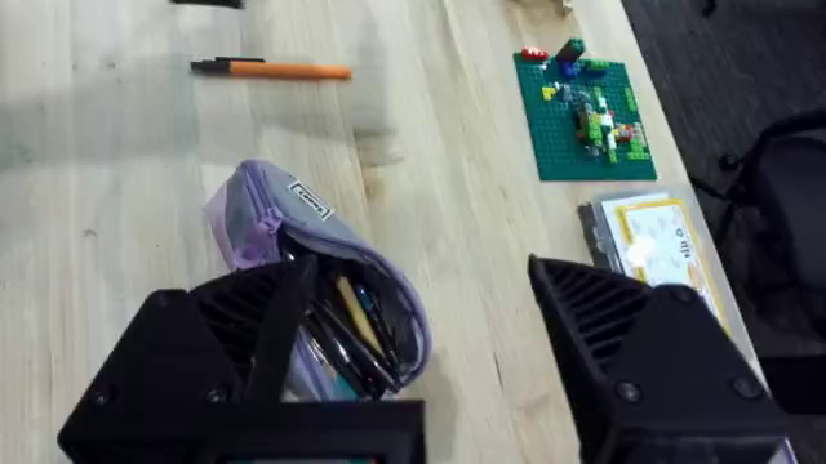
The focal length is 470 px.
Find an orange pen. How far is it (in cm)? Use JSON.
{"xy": [222, 66], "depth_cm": 43.3}
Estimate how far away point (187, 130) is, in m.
0.414
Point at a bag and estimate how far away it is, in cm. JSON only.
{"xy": [274, 221], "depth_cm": 31.2}
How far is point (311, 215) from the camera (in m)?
0.344
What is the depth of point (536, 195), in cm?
50.5
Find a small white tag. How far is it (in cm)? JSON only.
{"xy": [300, 188], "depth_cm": 36.6}
